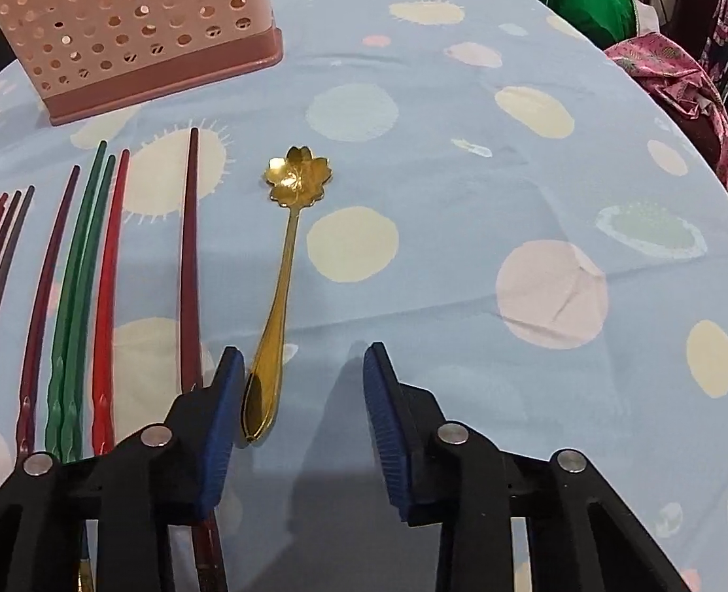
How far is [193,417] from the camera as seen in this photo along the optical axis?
0.272 ft

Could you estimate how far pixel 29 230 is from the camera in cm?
16.3

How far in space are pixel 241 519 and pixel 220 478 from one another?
41 millimetres

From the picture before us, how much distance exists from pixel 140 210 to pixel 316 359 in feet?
0.368

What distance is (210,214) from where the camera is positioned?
0.537 ft

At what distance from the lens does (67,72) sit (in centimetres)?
18.3

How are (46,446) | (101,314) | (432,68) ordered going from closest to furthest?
(46,446) → (101,314) → (432,68)

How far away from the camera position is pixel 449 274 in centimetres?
14.6

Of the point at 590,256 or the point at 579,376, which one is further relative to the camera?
the point at 590,256

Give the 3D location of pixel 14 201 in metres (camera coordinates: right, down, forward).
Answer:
(-0.211, -0.054, 0.174)

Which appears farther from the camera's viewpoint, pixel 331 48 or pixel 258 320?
pixel 331 48

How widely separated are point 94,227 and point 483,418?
0.183 metres

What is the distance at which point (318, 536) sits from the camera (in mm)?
105

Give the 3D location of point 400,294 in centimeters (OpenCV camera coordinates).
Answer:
(1.3, 0.0, 14.3)

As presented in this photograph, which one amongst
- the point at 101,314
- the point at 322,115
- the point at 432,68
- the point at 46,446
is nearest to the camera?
the point at 46,446

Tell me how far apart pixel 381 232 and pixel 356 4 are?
24.6 cm

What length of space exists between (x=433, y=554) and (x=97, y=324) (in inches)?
5.70

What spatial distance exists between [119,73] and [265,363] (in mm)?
215

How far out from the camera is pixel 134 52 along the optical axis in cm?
18.6

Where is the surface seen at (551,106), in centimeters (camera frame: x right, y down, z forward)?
(11.3, -10.5, 19.9)

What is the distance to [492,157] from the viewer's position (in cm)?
17.5

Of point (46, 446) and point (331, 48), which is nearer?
point (46, 446)

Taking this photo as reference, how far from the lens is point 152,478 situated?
0.208ft
